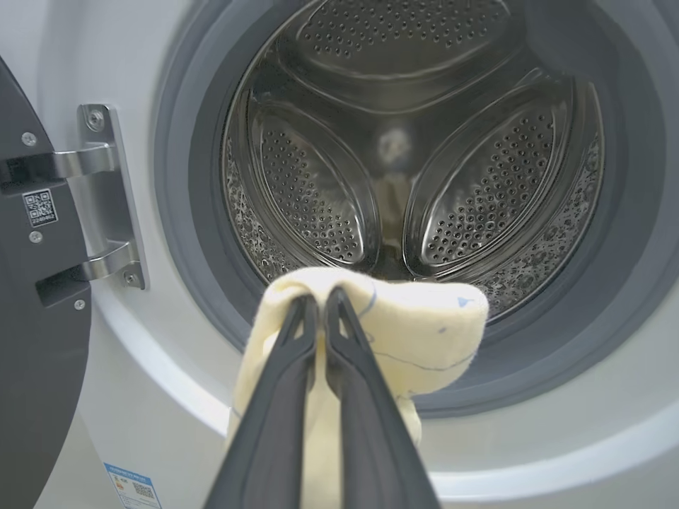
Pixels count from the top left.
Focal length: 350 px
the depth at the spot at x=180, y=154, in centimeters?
It's roughly 22.3 centimeters from the lens.
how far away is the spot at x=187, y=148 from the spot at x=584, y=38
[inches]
approx 9.1 inches
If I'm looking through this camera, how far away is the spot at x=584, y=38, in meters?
Maybe 0.172 meters.
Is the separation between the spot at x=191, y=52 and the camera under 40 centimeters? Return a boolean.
True
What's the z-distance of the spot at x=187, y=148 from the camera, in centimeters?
About 22.2 centimeters from the camera.
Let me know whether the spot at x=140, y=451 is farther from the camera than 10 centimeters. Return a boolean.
True
